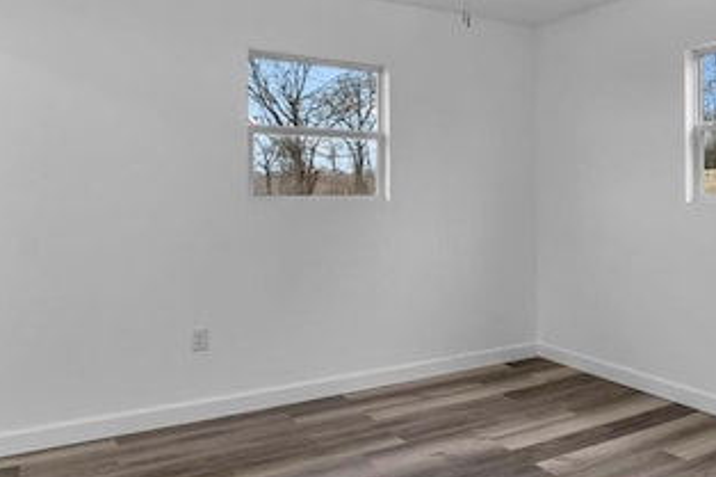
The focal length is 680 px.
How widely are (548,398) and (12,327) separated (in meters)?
2.86

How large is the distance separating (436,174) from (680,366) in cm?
199

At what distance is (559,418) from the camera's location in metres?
3.70

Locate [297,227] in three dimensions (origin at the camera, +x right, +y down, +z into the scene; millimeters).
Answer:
(-338, -79, 4251)

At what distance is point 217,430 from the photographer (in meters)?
3.90

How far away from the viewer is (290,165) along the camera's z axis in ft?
14.1

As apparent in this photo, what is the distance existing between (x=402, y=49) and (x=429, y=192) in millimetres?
985

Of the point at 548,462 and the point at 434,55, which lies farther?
the point at 434,55

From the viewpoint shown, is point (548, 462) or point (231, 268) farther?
point (231, 268)

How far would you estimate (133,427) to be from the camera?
155 inches

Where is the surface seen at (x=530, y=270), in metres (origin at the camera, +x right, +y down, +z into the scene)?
(1.31, 0.24, 4.99)

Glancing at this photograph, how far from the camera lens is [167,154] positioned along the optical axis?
12.9 feet

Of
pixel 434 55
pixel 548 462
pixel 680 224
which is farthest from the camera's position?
pixel 434 55

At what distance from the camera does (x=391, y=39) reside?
4.42 meters

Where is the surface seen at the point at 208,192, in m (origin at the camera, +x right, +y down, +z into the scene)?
(-0.81, -0.27, 4.02)

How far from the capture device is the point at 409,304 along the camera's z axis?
4.59 m

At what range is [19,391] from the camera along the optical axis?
3.74 m

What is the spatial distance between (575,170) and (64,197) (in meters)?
3.07

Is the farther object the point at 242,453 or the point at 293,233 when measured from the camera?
the point at 293,233

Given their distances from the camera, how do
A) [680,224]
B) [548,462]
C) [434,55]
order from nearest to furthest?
1. [548,462]
2. [680,224]
3. [434,55]

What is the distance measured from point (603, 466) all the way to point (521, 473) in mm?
388

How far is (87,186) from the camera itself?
12.4 ft

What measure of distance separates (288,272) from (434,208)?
3.54 ft
